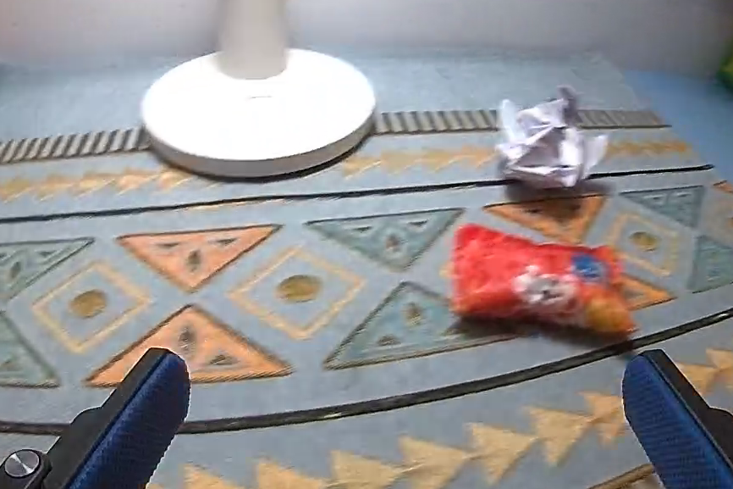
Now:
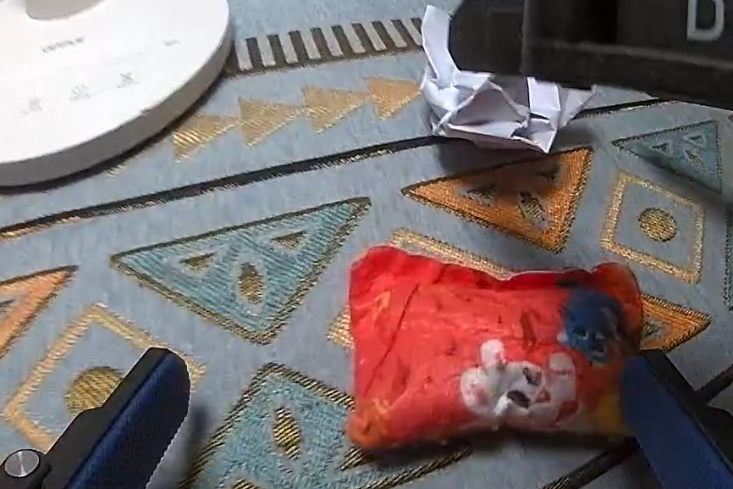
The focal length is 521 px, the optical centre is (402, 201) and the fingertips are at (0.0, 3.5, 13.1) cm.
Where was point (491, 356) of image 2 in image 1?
[531, 271]
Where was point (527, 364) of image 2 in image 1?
[550, 276]
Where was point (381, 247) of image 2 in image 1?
[472, 227]
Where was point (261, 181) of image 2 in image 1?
[398, 194]
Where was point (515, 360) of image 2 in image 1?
[543, 273]
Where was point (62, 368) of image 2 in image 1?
[274, 275]
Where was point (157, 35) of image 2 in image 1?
[324, 99]
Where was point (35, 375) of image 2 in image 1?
[254, 278]
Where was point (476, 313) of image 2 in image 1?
[524, 253]
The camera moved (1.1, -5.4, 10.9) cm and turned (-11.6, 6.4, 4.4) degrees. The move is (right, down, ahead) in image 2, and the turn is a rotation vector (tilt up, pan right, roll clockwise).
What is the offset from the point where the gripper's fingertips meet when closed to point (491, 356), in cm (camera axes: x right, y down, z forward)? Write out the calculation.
In image 1: (531, 271)
Lens distortion: small
With the camera's turn undone = (531, 271) rotated by (11.6, -6.4, -4.4) degrees = (471, 157)
Parallax in y = 157 - 356 = -199 px
Pixels from centre = 157 - 201 = -44 px
Depth = (focal length × move down - pixels from centre × move ahead) / parallax = (521 × (-5.4) - (-44) × 10.9) / (-199) = (-2813.4 - (-479.6)) / (-199) = -2333.8 / (-199) = 11.7 cm
Right of the camera ≈ 2.1 cm
Down from the camera ≈ 3.6 cm
Offset = (right, down, depth) - fingertips = (2.1, 3.6, 11.7) - (0.0, 3.5, 13.1) = (2.1, 0.1, -1.4) cm
If I closed now, would that point be between the fingertips? maybe
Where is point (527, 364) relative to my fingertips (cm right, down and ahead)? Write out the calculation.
In image 1: (550, 276)
Lens distortion: small
With the camera's turn undone = (550, 276) rotated by (11.6, -6.4, -4.4) degrees = (489, 160)
Parallax in y = 160 - 364 = -204 px
Pixels from centre = 160 - 201 = -41 px
Depth = (focal length × move down - pixels from centre × move ahead) / parallax = (521 × (-5.4) - (-41) × 10.9) / (-204) = (-2813.4 - (-446.9)) / (-204) = -2366.5 / (-204) = 11.6 cm
Right of the camera ≈ 3.0 cm
Down from the camera ≈ 3.8 cm
Offset = (right, down, depth) - fingertips = (3.0, 3.8, 11.6) - (0.0, 3.5, 13.1) = (3.0, 0.3, -1.5) cm
If I closed now, would that point be between the fingertips? maybe
